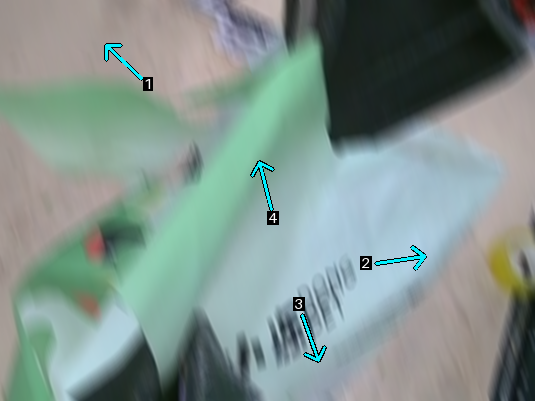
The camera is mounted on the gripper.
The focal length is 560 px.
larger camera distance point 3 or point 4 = Point 3
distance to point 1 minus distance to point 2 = 240 mm
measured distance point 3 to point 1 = 362 mm
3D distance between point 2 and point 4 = 100 mm
